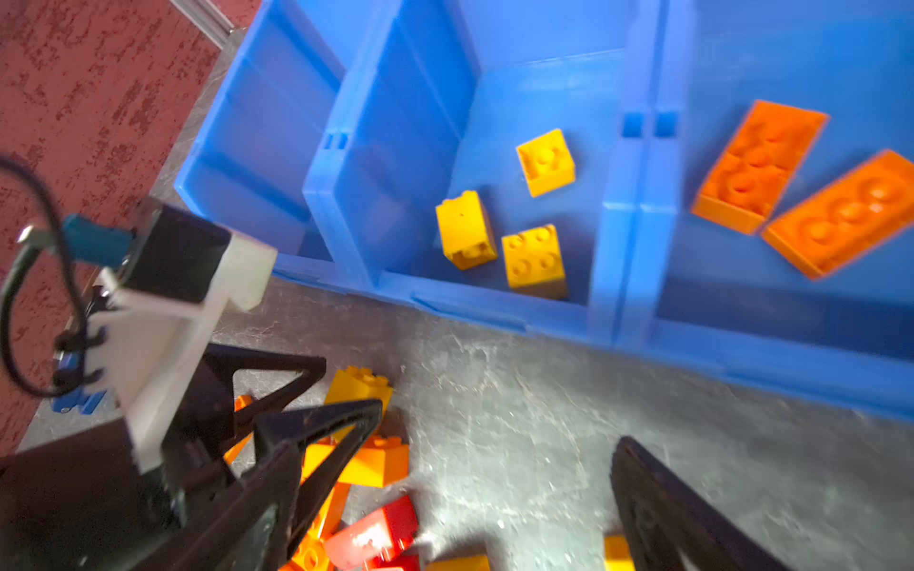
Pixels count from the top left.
Is the yellow lego seen at (464, 227) wider than 20 mm across?
1: Yes
2: No
1
Taking the yellow cube seen at (534, 266) as the fixed target, in which direction, right or left, must the yellow brick seen at (379, 465) travel within the frame?
1: left
2: right
2
Using the wrist camera's axes, express the position of the yellow lego seen at (464, 227) relative to the yellow brick seen at (379, 465) as left/right, up/down and forward/back distances.
1: right: 54 mm, down: 142 mm, forward: 23 mm
2: left: 54 mm, down: 142 mm, forward: 23 mm
3: left: 54 mm, up: 142 mm, forward: 23 mm
4: right: 54 mm, up: 142 mm, forward: 23 mm
4
